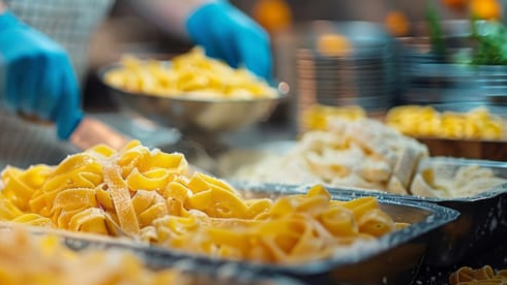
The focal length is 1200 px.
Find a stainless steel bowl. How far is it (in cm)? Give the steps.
Position in the image: (194, 109)
Edges: (113, 99), (270, 114)
Apparent size = √((270 - 113)² + (114 - 99)²) = 158 px
Real size ≈ 21.5 cm
Depth = focal length · real size / apparent size = 1200 · 21.5 / 158 = 163.3 cm
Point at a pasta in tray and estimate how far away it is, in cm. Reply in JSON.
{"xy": [179, 209], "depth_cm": 111.4}
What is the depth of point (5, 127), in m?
1.63
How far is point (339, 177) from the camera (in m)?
1.33
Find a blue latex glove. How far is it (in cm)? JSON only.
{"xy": [29, 70], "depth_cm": 145.5}
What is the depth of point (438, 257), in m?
1.17
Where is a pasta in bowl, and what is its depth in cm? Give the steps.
Position in the image: (190, 93)
Edges: (101, 81), (277, 101)
Apparent size = √((277 - 101)² + (101 - 81)²) = 177 px
Real size ≈ 24.5 cm
Depth = focal length · real size / apparent size = 1200 · 24.5 / 177 = 166.1 cm
